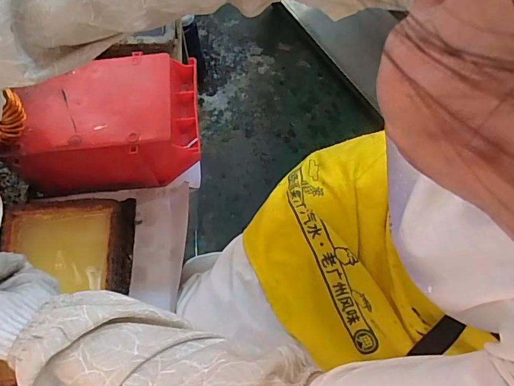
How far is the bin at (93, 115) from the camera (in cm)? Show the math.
Endpoints: (9, 152), (200, 152)
Real size ≈ 25.7 cm
Apparent size = 200 - 9 = 191 px
Focal length ≈ 410 px
Depth = focal length × real size / apparent size = 410 × 25.7 / 191 = 55.2 cm
